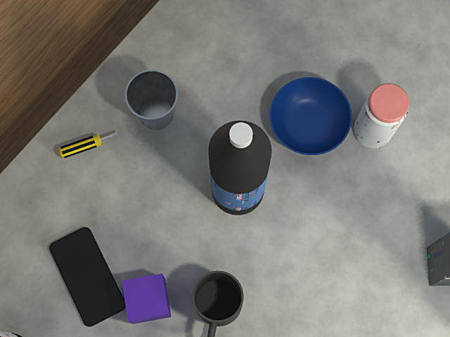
What's the range from the camera to the jar seen at (381, 115)? Give it in m. Just the number. Answer: 1.20
How far is the jar seen at (381, 115) to the cup seen at (152, 98)? Give it in m. Just the number. Answer: 0.40
depth of the bowl seen at (310, 116)
Give it in m. Just the number. Answer: 1.35
The phone seen at (87, 276) — depth? Give it in m. Just the number. Answer: 1.27
Need the farther of point (259, 128) and the cup seen at (152, 98) from the camera. Answer: cup seen at (152, 98)
Estimate how far the bowl seen at (310, 116) lies from the phone seen at (87, 276) in the physical scene. Give it in m. Just the number. Answer: 0.46
what depth is point (360, 316) at
Give it in m. Just the number. Answer: 1.26
